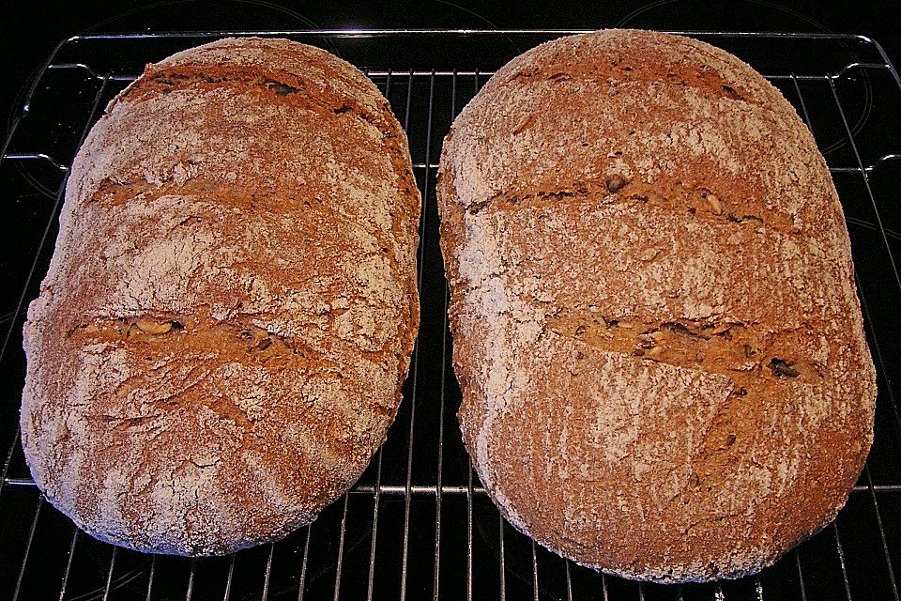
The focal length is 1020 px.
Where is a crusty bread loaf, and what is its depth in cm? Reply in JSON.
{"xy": [652, 308], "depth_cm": 41.7}
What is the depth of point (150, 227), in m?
0.438
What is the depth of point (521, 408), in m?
0.424
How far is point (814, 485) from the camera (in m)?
0.413
